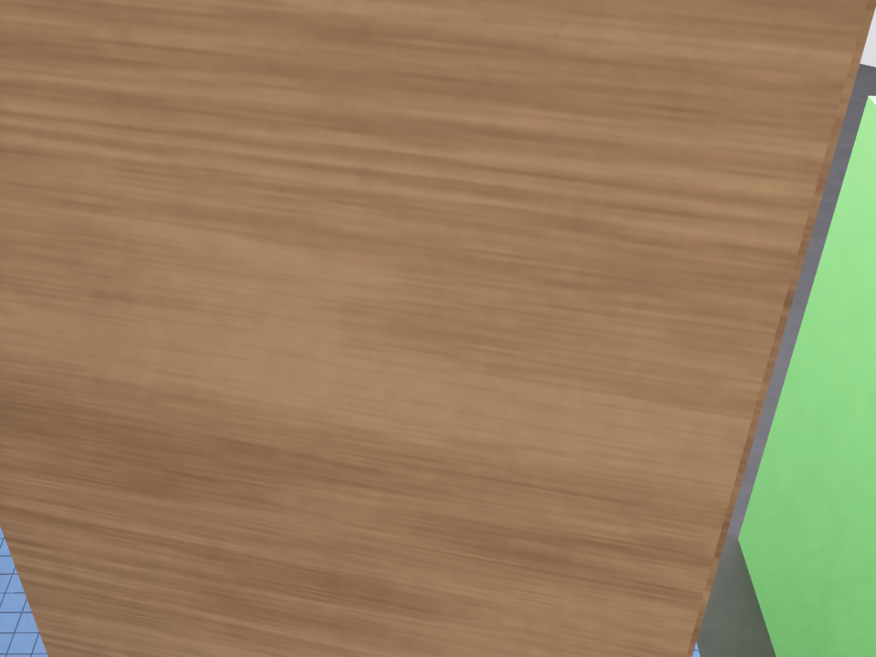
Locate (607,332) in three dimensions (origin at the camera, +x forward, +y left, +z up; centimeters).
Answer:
(27.4, -4.5, -0.1)

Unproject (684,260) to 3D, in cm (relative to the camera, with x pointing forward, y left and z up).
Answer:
(25.6, -6.2, 1.7)

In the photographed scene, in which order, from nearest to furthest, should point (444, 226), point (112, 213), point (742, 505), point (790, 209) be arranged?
point (790, 209) → point (444, 226) → point (112, 213) → point (742, 505)

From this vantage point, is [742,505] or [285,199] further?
[742,505]

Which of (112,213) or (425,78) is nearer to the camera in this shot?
(425,78)

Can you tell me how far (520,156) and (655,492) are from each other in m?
0.12

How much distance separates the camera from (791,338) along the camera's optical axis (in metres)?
2.15

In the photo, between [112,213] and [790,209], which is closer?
[790,209]

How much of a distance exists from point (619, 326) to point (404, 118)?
79 millimetres

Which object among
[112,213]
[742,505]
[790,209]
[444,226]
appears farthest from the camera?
[742,505]

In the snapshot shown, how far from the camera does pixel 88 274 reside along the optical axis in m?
0.30

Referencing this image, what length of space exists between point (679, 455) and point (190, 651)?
9.07 inches

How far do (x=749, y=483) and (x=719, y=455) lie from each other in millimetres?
1617

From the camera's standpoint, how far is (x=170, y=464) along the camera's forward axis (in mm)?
349

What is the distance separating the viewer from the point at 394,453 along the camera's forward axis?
0.32m

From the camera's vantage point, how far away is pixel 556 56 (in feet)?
0.76

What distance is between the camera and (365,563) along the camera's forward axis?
14.05 inches

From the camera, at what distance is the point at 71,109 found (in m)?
0.27

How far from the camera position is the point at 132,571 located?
1.286ft

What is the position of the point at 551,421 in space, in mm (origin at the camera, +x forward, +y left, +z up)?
(298, -33, -27)

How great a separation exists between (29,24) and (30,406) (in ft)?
0.46

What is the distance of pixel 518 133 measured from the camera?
245 millimetres

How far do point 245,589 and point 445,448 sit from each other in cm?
11.8
